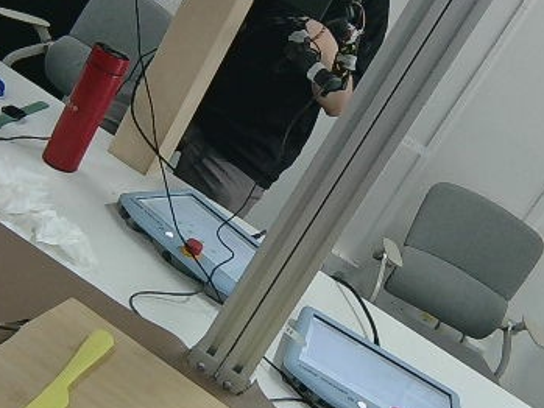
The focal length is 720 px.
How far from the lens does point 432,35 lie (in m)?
0.622

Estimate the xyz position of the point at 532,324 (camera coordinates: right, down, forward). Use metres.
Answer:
(0.835, 0.388, 2.309)

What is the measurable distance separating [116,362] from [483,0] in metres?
0.458

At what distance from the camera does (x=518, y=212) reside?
252.2 cm

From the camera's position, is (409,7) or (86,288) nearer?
(409,7)

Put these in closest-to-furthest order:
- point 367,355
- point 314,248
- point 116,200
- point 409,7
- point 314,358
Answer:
point 409,7
point 314,248
point 314,358
point 367,355
point 116,200

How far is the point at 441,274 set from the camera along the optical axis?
233.4cm

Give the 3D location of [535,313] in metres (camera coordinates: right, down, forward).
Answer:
(0.951, 0.397, 2.598)

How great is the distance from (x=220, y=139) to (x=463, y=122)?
112.1cm

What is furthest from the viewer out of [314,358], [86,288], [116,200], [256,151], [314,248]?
[256,151]

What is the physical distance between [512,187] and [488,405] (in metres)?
1.363

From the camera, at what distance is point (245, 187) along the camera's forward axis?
5.745ft

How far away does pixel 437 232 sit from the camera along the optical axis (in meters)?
2.367

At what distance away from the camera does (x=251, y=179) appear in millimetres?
1755

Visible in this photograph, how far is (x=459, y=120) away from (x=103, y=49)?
1.604 metres

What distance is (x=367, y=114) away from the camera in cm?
64.9

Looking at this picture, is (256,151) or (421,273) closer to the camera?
(256,151)

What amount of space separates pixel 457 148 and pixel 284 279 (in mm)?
1956

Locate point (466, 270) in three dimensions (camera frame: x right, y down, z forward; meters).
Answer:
(0.649, 0.221, 2.397)

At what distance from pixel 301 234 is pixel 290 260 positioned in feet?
0.094

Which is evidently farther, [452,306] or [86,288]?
[452,306]

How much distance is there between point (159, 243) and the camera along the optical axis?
1.137 m

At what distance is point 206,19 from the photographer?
132.1 cm
